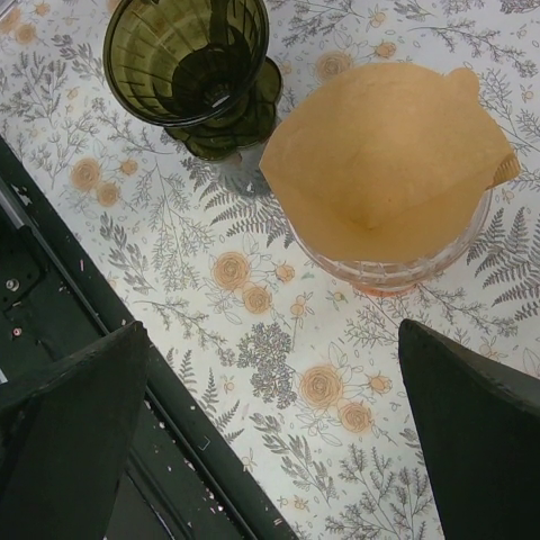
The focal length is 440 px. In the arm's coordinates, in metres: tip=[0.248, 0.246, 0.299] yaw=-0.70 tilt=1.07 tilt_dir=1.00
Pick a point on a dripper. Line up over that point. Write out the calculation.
Dripper: at (396, 262)
Going straight down, the gripper lands at: (341, 348)
Error right in the picture ≈ 0.045 m
Error up in the picture ≈ 0.032 m
Picture right, in the arm's axes = (cos(yaw), sin(yaw)) = (cos(-0.70), sin(-0.70)) = (0.765, -0.644)
Picture up, in the arm's axes = (-sin(yaw), cos(yaw)) = (0.644, 0.765)
Move = error right × picture right + error up × picture up = 0.045 × (0.765, -0.644) + 0.032 × (0.644, 0.765) = (0.055, -0.004) m
Target = tip + move = (0.248, 0.246) + (0.055, -0.004) = (0.303, 0.242) m
Distance to move = √(0.055² + (-0.004)²) = 0.055 m
Lined up already (within 0.02 m)? 0.055 ≥ 0.02, so no
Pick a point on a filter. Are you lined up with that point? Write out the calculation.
Filter: at (379, 158)
Going straight down, the gripper lands at: (341, 348)
Error right in the picture ≈ 0.041 m
Error up in the picture ≈ 0.105 m
Picture right, in the arm's axes = (cos(yaw), sin(yaw)) = (cos(-0.70), sin(-0.70)) = (0.765, -0.644)
Picture up, in the arm's axes = (-sin(yaw), cos(yaw)) = (0.644, 0.765)
Move = error right × picture right + error up × picture up = 0.041 × (0.765, -0.644) + 0.105 × (0.644, 0.765) = (0.099, 0.054) m
Target = tip + move = (0.248, 0.246) + (0.099, 0.054) = (0.347, 0.300) m
Distance to move = √(0.099² + 0.054²) = 0.113 m
Lined up (within 0.02 m)? 0.113 ≥ 0.02, so no
